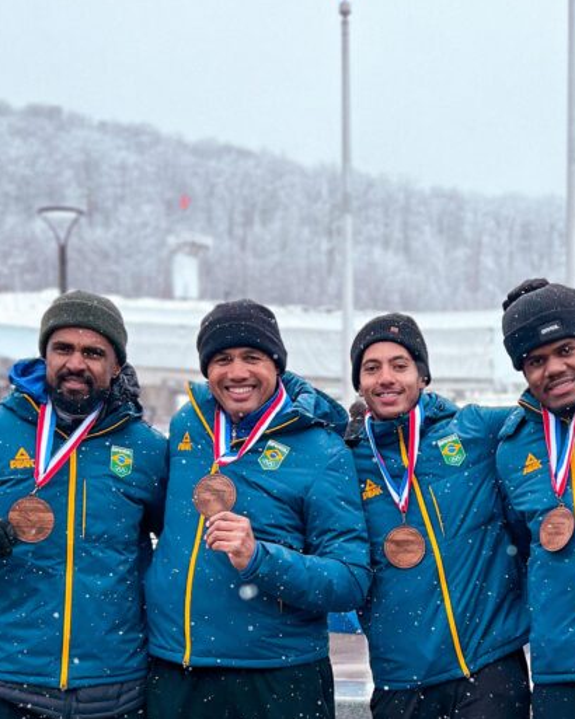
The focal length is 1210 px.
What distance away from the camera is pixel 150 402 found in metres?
26.8

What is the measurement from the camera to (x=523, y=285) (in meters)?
2.83

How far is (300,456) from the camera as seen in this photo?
2741 mm

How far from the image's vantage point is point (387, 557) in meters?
2.74

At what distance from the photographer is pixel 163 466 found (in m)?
2.87

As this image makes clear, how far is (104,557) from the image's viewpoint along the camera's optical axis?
2752 millimetres

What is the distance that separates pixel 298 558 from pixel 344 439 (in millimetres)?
423

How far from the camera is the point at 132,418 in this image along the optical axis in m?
2.89

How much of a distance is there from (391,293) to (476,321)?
132 feet

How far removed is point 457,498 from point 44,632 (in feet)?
3.22

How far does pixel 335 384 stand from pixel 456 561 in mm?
32518

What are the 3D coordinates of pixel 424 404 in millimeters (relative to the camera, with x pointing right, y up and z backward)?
(323, -106, -2848)

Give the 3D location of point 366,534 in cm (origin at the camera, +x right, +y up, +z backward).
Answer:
(18, -40, -275)

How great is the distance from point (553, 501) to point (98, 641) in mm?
1062

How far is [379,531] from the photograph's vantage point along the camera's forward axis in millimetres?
2775

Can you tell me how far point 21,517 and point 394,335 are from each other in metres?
0.95

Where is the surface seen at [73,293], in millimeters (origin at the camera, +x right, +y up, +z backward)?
(-486, 147, -2821)

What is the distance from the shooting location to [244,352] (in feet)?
9.17
